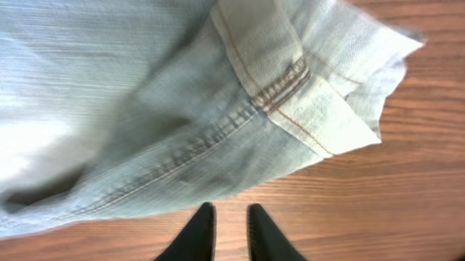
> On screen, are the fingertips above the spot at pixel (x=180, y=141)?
no
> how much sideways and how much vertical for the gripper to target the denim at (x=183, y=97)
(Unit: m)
left by 0.03, then up by 0.02
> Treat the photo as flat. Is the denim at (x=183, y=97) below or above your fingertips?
above
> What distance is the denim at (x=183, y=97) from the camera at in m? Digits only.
0.16
